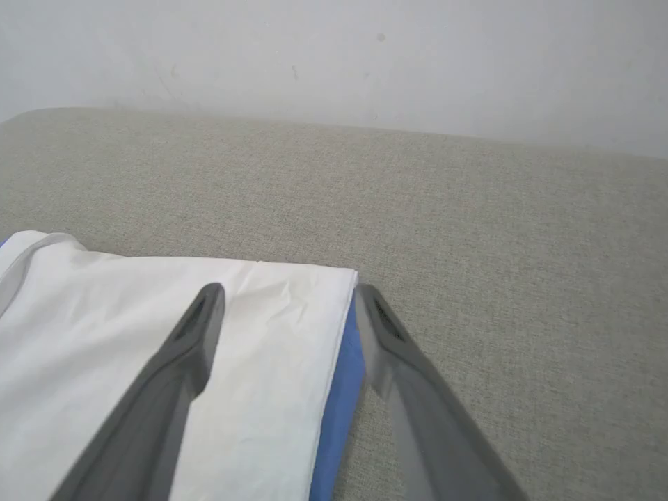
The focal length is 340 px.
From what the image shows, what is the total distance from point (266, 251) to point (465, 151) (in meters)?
0.222

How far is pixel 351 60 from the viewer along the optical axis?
466 mm

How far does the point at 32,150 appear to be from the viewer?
40.8 centimetres

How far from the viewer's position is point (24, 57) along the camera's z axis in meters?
0.608

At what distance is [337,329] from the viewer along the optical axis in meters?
0.208

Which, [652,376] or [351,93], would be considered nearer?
[652,376]

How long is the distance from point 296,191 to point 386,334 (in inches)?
9.43

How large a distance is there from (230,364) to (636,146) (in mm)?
544

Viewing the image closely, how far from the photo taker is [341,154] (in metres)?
0.351

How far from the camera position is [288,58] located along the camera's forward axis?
0.485 m

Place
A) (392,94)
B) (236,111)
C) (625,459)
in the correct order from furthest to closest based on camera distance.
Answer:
(236,111) > (392,94) > (625,459)

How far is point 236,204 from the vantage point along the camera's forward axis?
1.002ft

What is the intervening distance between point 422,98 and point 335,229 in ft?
0.996

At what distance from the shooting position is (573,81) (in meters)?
0.419

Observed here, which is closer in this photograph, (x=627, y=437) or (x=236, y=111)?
(x=627, y=437)

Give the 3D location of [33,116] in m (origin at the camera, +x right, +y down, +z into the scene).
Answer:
(-0.481, -0.216, 0.484)

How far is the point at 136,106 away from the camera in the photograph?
0.647 meters

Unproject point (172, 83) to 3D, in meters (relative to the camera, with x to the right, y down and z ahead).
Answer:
(-0.289, -0.299, 0.579)

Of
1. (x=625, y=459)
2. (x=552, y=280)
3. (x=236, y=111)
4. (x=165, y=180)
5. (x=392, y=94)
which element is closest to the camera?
(x=625, y=459)

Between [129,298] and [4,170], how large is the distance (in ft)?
1.193

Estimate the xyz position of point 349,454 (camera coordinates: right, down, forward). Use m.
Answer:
(0.008, 0.110, 0.185)

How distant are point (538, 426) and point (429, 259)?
0.116 m
